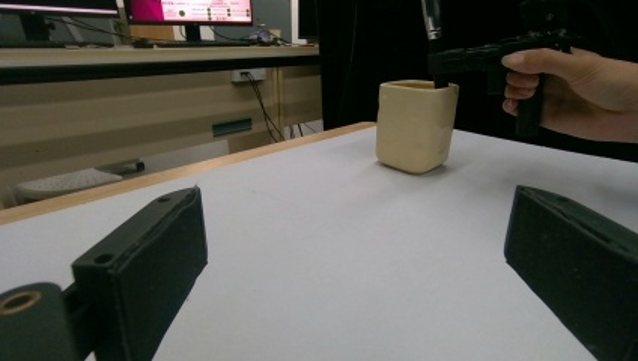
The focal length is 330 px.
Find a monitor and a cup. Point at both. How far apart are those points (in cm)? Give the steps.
Monitor: pixel (191, 14), depth ≈ 161.8 cm
Cup: pixel (417, 107), depth ≈ 38.9 cm
Difference in the image plane ≈ 105.9 cm
Depth difference = 161.8 - 38.9 = 122.9 cm
Straight-line distance = √(difference in the image plane² + depth difference²) = √(105.9² + 122.9²) = 162.2 cm
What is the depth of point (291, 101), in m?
1.766
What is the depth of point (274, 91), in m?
1.674
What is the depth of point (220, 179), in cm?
41.3
